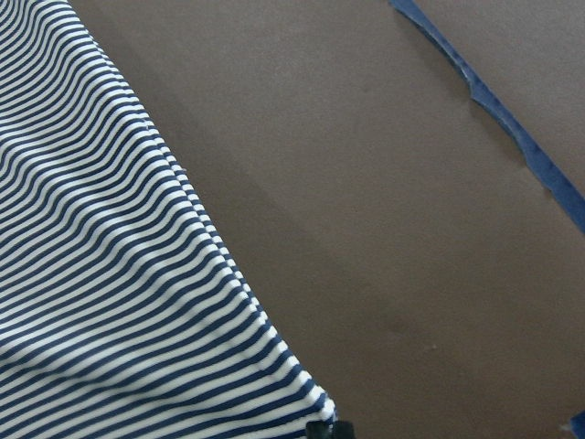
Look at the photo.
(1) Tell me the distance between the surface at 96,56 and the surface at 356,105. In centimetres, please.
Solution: 13.6 cm
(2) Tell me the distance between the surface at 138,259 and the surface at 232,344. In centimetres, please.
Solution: 5.7 cm
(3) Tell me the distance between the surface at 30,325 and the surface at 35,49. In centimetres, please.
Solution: 15.1 cm
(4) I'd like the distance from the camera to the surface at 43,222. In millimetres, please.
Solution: 202 mm
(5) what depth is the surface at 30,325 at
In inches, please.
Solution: 7.3 in
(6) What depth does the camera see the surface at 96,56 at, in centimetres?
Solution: 21.6 cm
